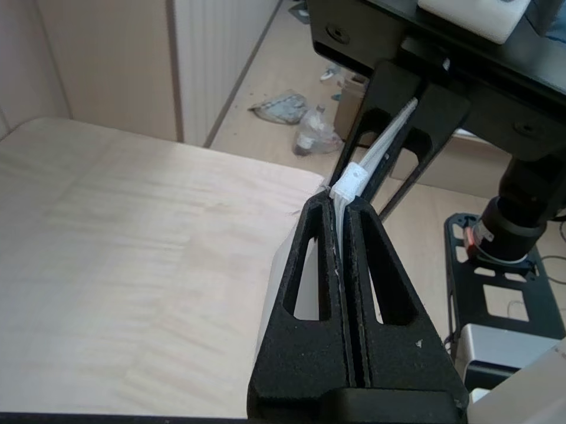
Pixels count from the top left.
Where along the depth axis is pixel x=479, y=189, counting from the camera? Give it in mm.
1524 mm.

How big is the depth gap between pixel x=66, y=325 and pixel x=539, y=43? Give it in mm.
140 mm.

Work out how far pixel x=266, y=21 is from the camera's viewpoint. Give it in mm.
2438 mm.

